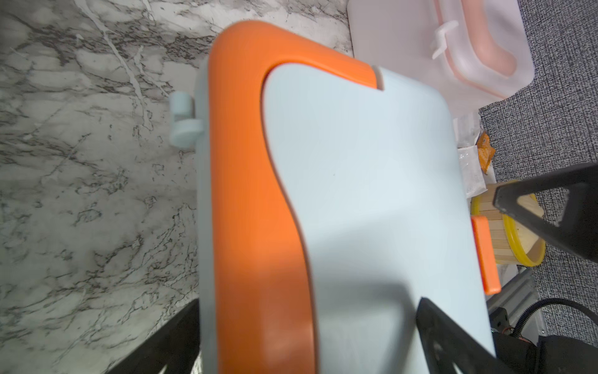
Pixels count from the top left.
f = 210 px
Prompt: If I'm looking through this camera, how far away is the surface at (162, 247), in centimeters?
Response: It's 17.0 centimeters away.

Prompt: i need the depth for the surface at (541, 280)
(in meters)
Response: Around 0.518 meters.

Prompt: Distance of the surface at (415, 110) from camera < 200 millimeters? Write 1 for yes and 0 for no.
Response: 1

